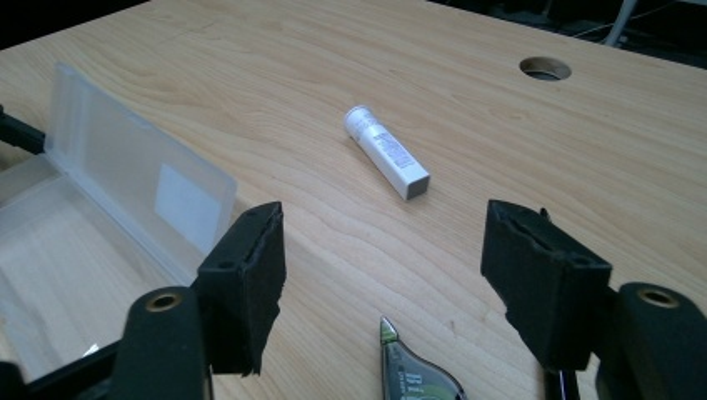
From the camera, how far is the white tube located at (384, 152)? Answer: Estimated at 10.2 inches.
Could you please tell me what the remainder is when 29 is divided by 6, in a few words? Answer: The remainder is 5.
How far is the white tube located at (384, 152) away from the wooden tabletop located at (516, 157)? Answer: Approximately 4.2 inches.
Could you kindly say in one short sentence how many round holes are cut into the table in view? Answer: There is one round hole cut into the table.
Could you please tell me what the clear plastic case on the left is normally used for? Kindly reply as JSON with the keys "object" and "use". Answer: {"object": "clear plastic case", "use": "storing and protecting small items"}
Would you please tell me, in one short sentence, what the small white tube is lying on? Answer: The small white tube is lying on the wooden tabletop.
